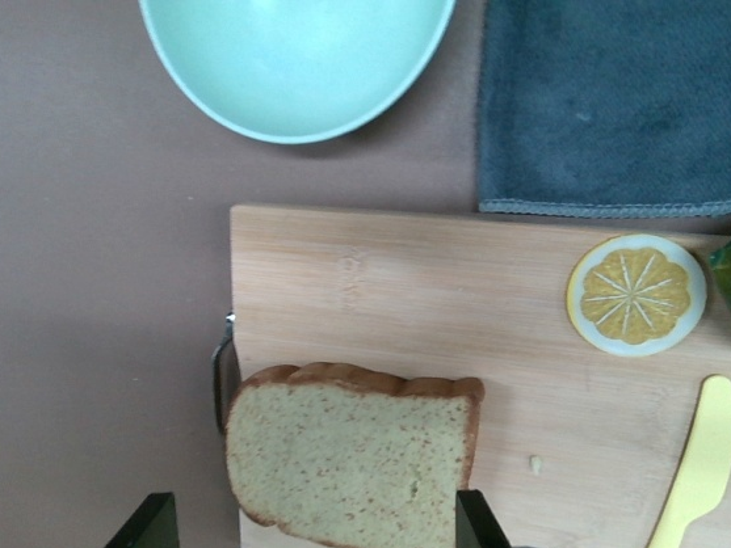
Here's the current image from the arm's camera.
In reality, the slice at pixel (349, 455) is 140 millimetres wide.
Going straight from the plate at pixel (285, 71) to the slice at pixel (349, 455) covers 201 millimetres.
